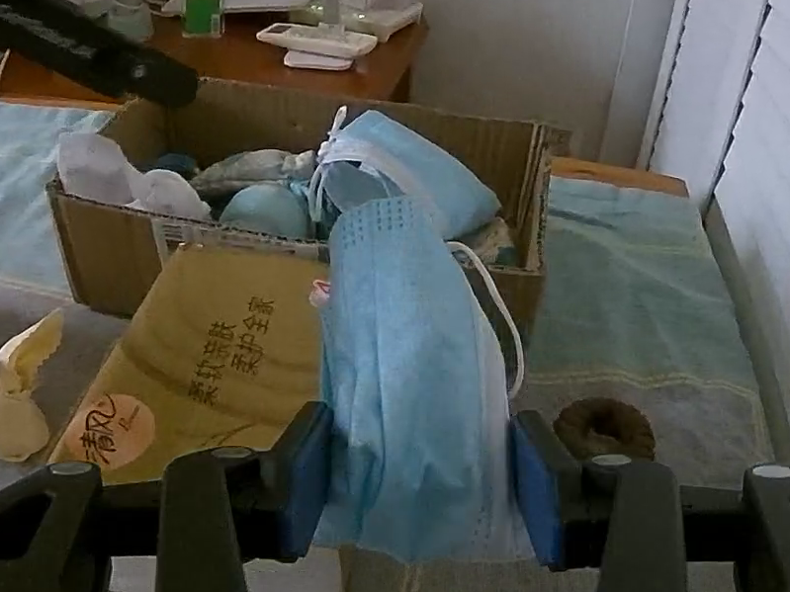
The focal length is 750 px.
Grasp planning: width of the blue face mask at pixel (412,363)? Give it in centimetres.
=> 3.5 cm
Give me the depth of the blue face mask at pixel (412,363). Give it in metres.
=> 0.135 m
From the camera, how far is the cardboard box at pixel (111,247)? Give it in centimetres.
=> 31.6 cm
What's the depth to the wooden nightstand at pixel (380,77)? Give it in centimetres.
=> 79.5 cm
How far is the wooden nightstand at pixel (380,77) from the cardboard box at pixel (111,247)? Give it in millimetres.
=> 523 mm
